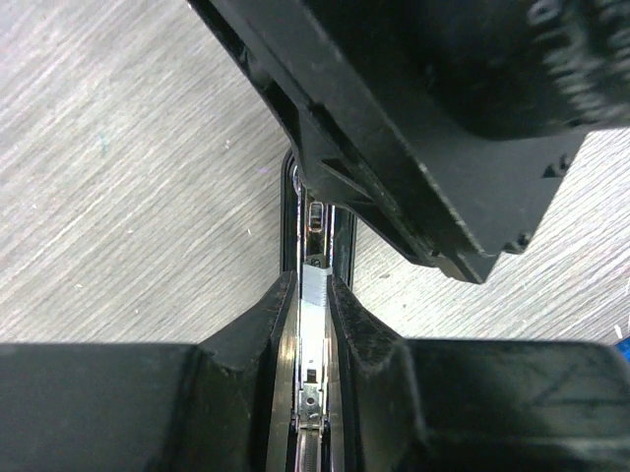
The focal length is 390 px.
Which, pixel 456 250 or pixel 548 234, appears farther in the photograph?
pixel 548 234

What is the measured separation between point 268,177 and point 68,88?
0.116 meters

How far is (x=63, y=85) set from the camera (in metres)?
0.202

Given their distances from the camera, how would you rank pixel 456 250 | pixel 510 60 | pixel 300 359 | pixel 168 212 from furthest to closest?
pixel 168 212
pixel 300 359
pixel 456 250
pixel 510 60

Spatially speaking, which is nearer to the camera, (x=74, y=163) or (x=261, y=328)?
(x=261, y=328)

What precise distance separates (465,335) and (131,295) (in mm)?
191

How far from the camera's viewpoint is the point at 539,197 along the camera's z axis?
78 millimetres

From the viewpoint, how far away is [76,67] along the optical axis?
20.1 centimetres

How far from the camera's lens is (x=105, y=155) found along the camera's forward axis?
0.207 meters

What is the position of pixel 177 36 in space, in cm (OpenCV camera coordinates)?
(-7.1, -10.4, 19.8)

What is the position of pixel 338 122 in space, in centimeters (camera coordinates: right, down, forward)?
(0.4, -1.8, 6.0)

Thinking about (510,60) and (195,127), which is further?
(195,127)

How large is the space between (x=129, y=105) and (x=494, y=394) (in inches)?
8.73

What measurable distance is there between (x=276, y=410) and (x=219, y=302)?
0.139 meters

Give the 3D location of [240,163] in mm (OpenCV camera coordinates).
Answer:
(-40, -40, 207)

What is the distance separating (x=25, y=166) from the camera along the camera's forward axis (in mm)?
209

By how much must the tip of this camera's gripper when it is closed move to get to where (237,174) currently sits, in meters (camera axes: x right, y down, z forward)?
(-0.039, -0.051, 0.058)

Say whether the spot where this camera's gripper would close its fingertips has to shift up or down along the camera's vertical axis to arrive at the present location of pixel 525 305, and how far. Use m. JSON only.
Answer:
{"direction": "down", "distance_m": 0.021}

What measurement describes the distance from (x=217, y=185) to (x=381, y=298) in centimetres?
11.0

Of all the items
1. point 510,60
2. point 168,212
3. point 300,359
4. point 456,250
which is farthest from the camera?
point 168,212

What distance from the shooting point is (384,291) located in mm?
216

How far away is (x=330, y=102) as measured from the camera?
0.057 metres

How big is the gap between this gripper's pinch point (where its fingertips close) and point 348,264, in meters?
0.061

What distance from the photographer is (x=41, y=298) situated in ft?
0.719

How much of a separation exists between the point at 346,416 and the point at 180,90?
0.187 m

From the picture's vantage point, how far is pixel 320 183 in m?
0.142

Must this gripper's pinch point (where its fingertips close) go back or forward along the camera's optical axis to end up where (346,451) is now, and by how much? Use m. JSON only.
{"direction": "back", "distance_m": 0.074}
